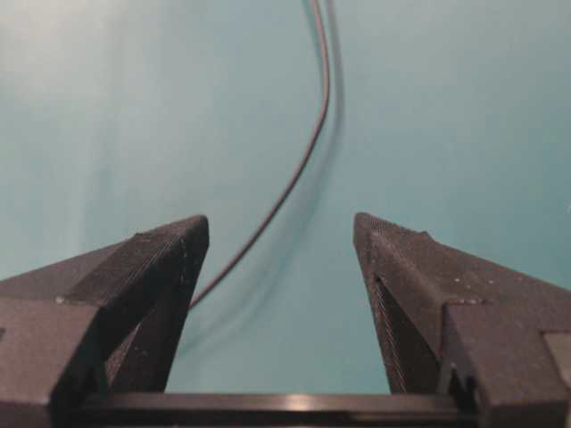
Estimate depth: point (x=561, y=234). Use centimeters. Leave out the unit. 24.5
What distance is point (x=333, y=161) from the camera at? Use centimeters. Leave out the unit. 27.7
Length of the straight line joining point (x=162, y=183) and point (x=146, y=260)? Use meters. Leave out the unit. 0.187
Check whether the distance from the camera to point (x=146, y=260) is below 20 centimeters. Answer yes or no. Yes.
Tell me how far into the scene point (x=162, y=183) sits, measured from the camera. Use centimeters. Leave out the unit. 29.2
